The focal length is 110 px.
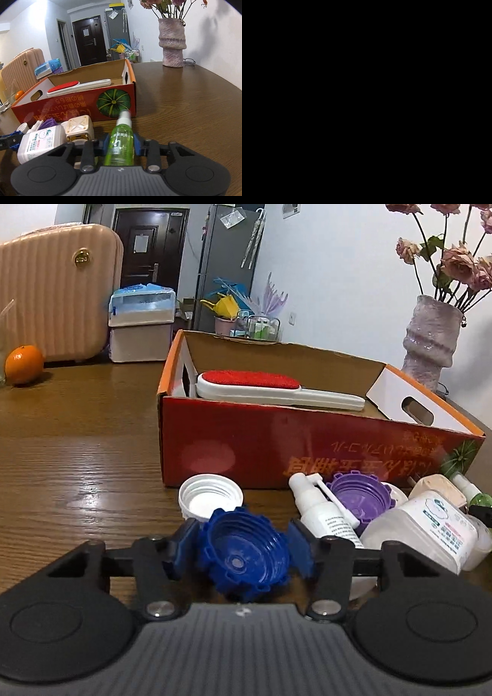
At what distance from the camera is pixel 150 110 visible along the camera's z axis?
0.228 meters

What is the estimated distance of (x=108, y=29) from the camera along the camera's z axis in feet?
7.694

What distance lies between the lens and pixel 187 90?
0.274m

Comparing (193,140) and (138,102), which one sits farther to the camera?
(138,102)

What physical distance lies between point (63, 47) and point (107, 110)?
153.27 inches

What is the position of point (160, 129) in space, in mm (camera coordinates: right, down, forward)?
(65, 34, 181)

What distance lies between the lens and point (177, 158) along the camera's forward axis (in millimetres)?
62

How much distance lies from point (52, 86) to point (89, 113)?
0.301 metres

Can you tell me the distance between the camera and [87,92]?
18.3 cm

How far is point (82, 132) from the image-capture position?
15.4 centimetres

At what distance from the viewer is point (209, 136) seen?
144 mm

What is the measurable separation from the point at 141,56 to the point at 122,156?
1991 millimetres

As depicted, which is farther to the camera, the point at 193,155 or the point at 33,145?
the point at 33,145

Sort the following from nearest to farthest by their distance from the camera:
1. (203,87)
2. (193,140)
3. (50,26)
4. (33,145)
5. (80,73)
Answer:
(33,145) → (193,140) → (203,87) → (80,73) → (50,26)

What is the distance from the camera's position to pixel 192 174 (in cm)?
4.4

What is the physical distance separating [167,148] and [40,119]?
265 mm

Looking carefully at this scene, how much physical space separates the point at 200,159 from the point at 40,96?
0.437 meters

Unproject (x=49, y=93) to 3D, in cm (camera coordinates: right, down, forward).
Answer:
(-24.7, -5.2, 32.7)

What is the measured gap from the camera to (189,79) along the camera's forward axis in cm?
33.9

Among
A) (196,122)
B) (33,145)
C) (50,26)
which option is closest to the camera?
(33,145)

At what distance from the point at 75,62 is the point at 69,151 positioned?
4.642 m

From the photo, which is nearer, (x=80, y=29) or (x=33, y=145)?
(x=33, y=145)

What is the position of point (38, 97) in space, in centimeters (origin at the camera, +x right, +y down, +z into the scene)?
(-29.0, -4.1, 31.5)
